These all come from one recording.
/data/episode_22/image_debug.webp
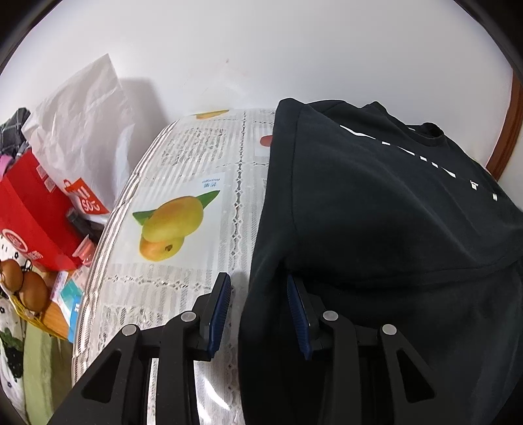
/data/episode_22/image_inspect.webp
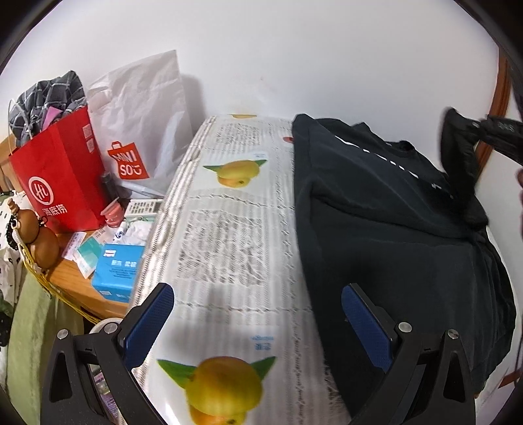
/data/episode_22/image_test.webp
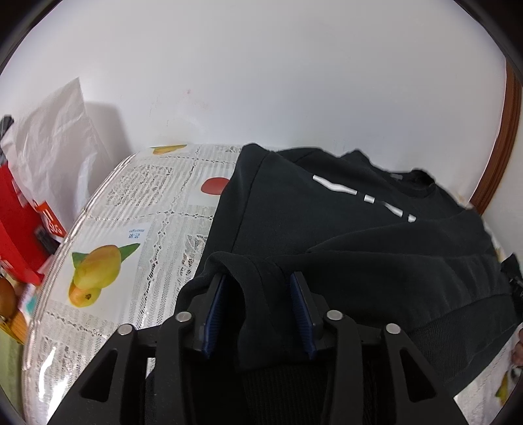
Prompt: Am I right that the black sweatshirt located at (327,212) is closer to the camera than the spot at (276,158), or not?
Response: yes

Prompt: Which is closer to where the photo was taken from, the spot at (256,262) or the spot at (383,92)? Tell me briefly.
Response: The closer one is the spot at (256,262).

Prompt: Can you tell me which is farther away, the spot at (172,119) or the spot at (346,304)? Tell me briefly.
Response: The spot at (172,119) is further away.

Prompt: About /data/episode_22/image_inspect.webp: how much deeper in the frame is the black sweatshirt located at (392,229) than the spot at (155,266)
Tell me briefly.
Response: I'd say 4.0 centimetres.

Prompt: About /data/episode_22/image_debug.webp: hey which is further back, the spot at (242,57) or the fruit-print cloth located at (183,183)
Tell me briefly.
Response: The more distant is the spot at (242,57).

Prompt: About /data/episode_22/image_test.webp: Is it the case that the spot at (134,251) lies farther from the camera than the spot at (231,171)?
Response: no

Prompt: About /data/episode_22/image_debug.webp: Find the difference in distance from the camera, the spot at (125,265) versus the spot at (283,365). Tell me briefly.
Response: The spot at (125,265) is farther by 4.3 centimetres.

